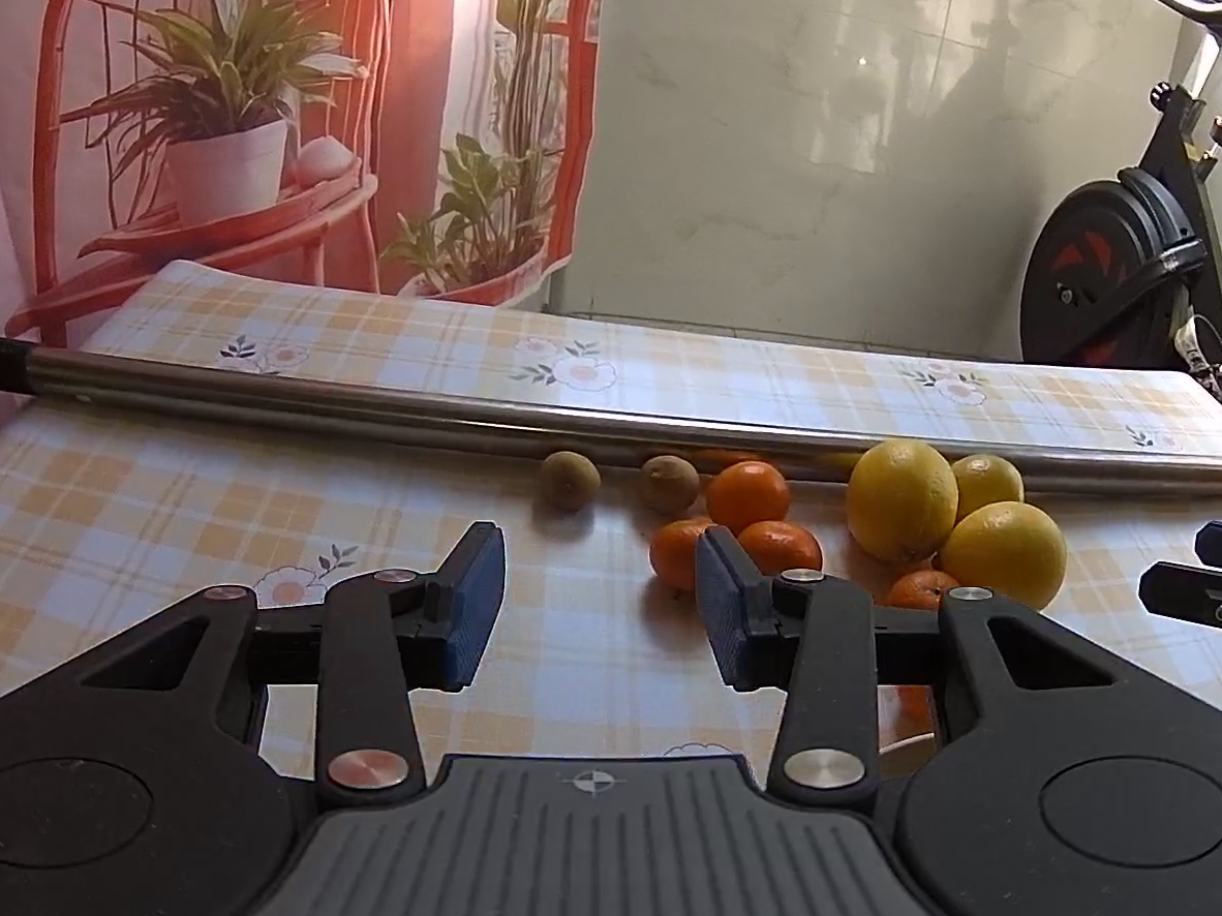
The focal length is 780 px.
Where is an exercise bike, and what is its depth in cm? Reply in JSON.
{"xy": [1124, 278], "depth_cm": 108.6}
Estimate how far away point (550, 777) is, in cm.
6.0
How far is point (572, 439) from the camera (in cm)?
37.6
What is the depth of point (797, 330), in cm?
159.8
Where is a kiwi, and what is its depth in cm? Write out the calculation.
Location: (670, 483)
Edges: (641, 471), (696, 499)
Apparent size = √((696 − 641)² + (499 − 471)²) = 62 px
True size ≈ 2.9 cm
Depth = focal length × true size / apparent size = 780 × 2.9 / 62 = 36.5 cm
